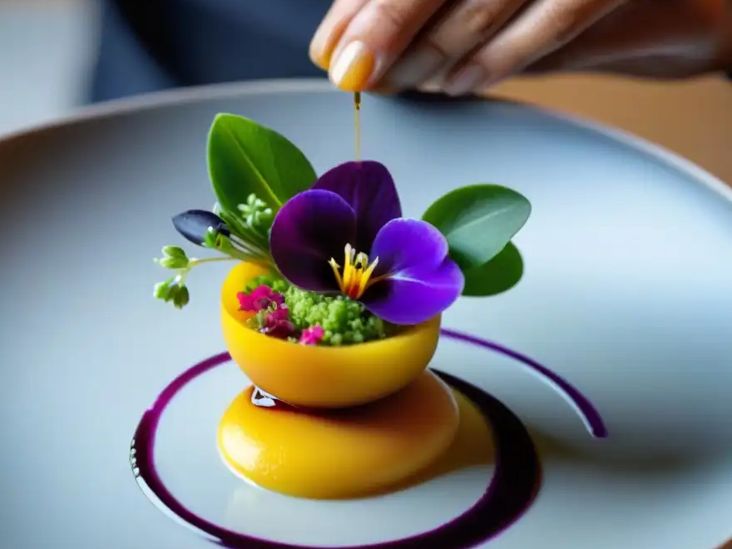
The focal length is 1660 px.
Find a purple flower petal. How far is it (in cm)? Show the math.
Pixel: (412, 273)
Opposite edges: (409, 325), (415, 220)
Size in pixels = sqrt((415 - 409)^2 + (325 - 220)^2) = 105 px
Real size: about 2.7 cm
Depth = focal length * real size / size in pixels = 1660 * 2.7 / 105 = 42.7 cm
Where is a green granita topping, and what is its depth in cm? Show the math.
Pixel: (327, 314)
Opposite edges: (248, 284), (384, 338)
Size in pixels = sqrt((384 - 248)^2 + (338 - 284)^2) = 146 px
Real size: about 3.7 cm
Depth = focal length * real size / size in pixels = 1660 * 3.7 / 146 = 42.1 cm
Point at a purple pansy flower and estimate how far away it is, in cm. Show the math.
Pixel: (364, 247)
Opposite edges: (285, 202), (456, 298)
Size in pixels = sqrt((456 - 285)^2 + (298 - 202)^2) = 196 px
Real size: about 5.0 cm
Depth = focal length * real size / size in pixels = 1660 * 5.0 / 196 = 42.3 cm
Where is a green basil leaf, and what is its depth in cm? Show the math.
Pixel: (254, 164)
Opposite edges: (208, 141), (305, 189)
Size in pixels = sqrt((305 - 208)^2 + (189 - 141)^2) = 108 px
Real size: about 3.0 cm
Depth = focal length * real size / size in pixels = 1660 * 3.0 / 108 = 46.1 cm
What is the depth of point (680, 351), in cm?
46.9
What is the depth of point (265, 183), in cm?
45.4
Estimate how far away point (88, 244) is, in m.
0.525
